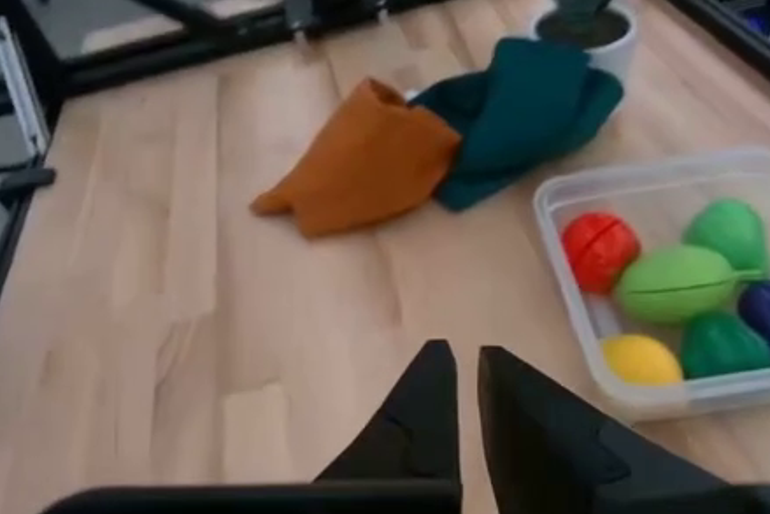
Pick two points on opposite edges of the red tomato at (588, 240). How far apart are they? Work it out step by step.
True span ≈ 4.7 cm
Edge pixels: (570, 222), (622, 274)
Apparent span = sqrt((622 - 570)^2 + (274 - 222)^2) = 74 px
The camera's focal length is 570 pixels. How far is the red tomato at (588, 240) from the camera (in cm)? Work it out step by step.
Distance = focal length * true span / apparent span = 570 * 4.7 / 74 = 36.2 cm
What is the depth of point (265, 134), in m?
0.60
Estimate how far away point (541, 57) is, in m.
0.46
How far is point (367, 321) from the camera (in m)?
0.42
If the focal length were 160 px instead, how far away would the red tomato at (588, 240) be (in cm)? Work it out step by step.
Distance = focal length * true span / apparent span = 160 * 4.7 / 74 = 10.2 cm
